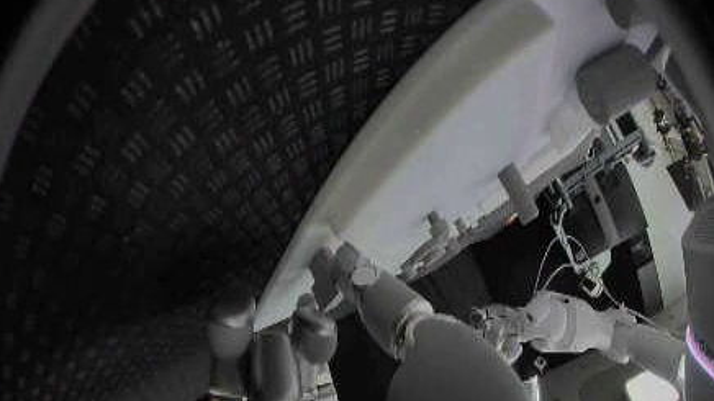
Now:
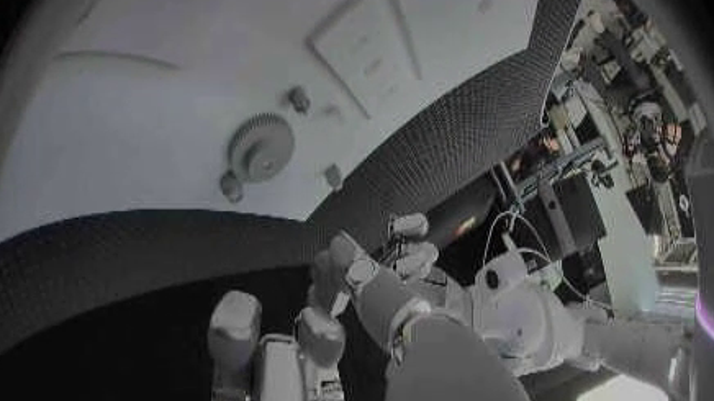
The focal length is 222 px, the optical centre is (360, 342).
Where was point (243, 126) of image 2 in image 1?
[423, 244]
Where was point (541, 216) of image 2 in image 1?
[587, 211]
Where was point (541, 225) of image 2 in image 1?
[586, 219]
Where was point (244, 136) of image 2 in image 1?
[426, 253]
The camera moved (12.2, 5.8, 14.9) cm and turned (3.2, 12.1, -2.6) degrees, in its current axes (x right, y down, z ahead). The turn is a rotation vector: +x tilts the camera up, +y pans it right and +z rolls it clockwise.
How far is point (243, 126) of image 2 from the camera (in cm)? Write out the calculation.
In image 1: (423, 244)
Lens distortion: too large to triangulate
Depth by eye ≈ 13.2 cm
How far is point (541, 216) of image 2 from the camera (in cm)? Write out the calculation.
In image 1: (587, 211)
Lens distortion: too large to triangulate
Depth by eye ≈ 92.9 cm
